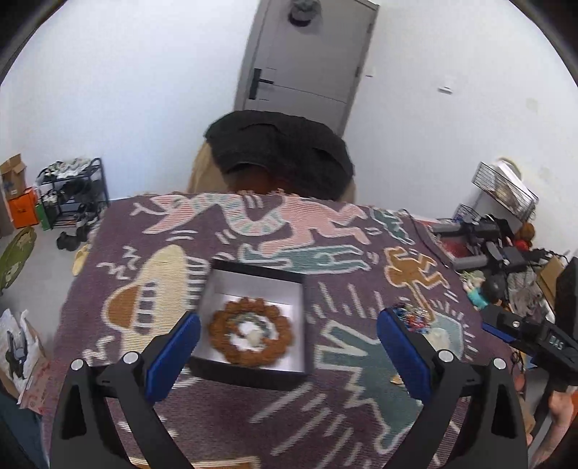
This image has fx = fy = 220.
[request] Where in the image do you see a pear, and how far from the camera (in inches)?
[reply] I can't tell, because I don't see any pear.
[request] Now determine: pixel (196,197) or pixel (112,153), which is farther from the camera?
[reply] pixel (112,153)
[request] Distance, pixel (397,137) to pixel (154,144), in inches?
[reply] about 64 inches
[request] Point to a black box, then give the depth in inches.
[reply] (302,314), 8 inches
